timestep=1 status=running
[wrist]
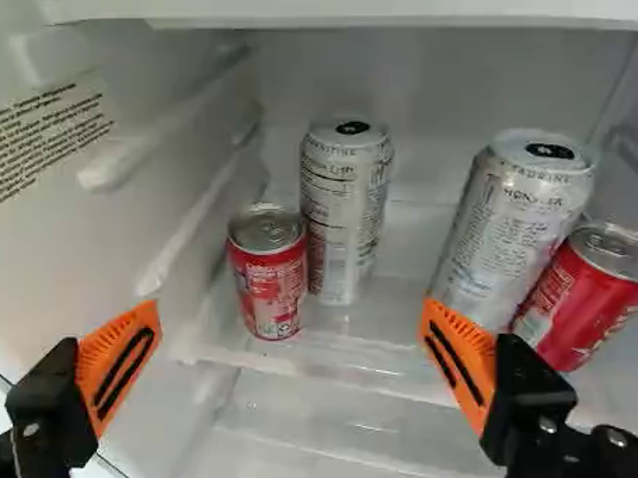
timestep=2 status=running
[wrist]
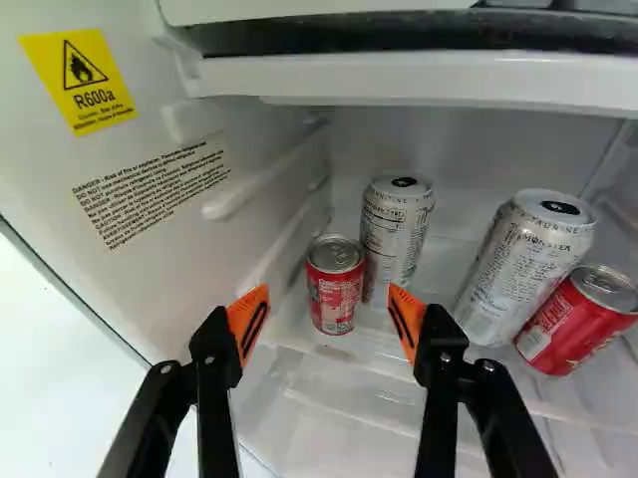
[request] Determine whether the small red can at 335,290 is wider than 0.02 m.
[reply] yes
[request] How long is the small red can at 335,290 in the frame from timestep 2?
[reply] 0.113 m
